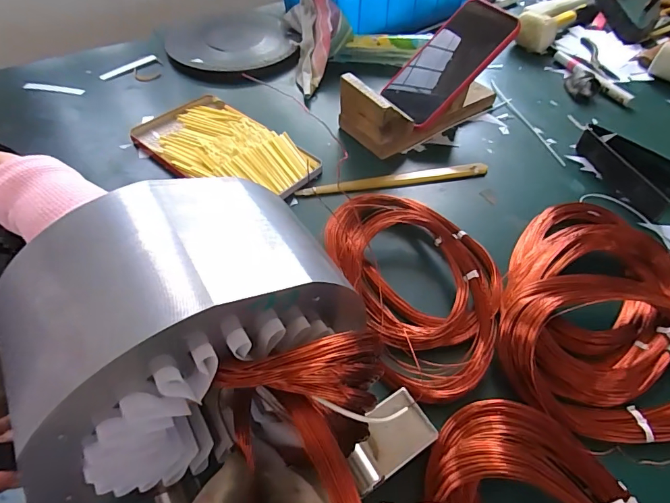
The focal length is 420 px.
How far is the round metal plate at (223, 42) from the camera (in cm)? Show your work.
Edge pixels: (166, 54), (291, 35)
Real size: about 19.3 cm
Apparent size = sqrt((291 - 166)^2 + (54 - 35)^2) = 126 px
Depth = focal length * real size / apparent size = 420 * 19.3 / 126 = 64.3 cm
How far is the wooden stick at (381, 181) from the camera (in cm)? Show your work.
Edge pixels: (295, 194), (487, 168)
Real size: about 21.3 cm
Apparent size = sqrt((487 - 295)^2 + (194 - 168)^2) = 194 px
Depth = focal length * real size / apparent size = 420 * 21.3 / 194 = 46.1 cm
